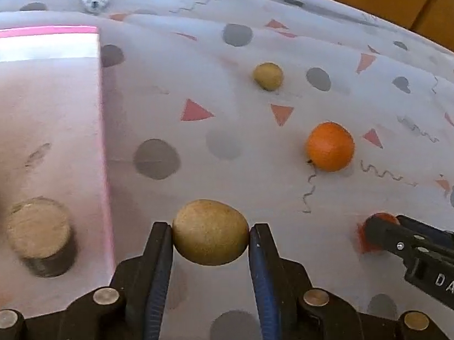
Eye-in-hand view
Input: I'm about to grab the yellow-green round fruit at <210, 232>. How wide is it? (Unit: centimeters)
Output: 3
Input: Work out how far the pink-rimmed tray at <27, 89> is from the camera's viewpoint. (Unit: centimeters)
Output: 23
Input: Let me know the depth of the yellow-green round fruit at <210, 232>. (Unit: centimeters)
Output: 11
